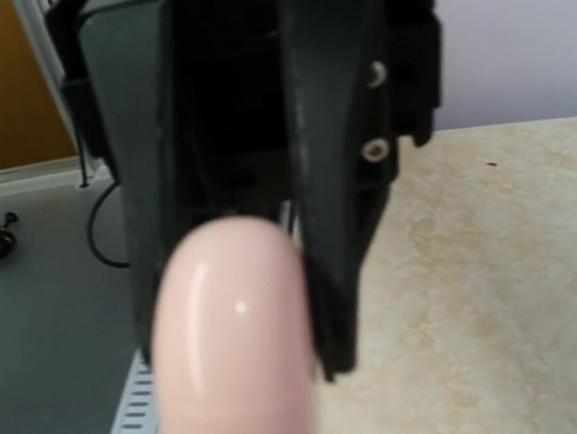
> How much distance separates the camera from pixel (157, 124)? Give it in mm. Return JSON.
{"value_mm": 97}
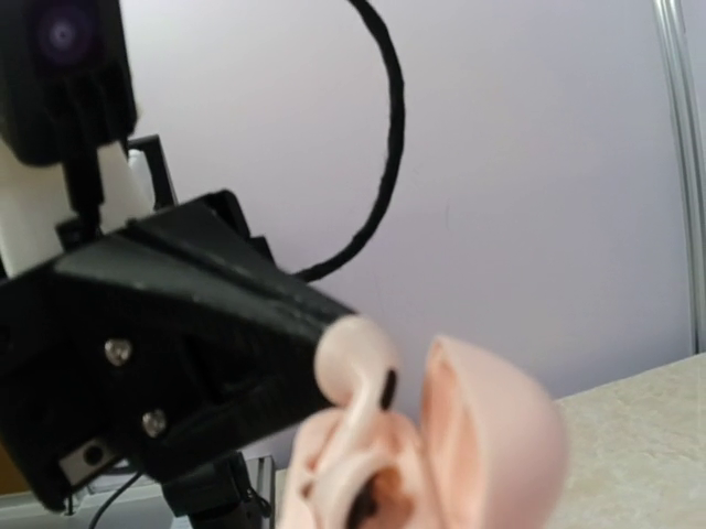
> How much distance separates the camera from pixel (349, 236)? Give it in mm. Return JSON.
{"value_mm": 773}
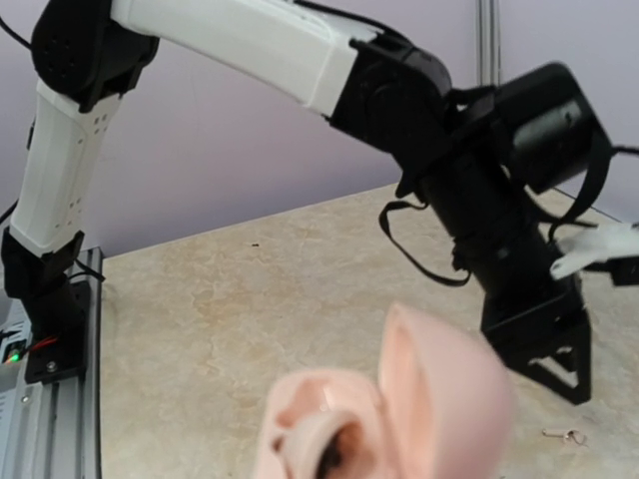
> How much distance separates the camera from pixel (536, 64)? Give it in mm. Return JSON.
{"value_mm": 792}
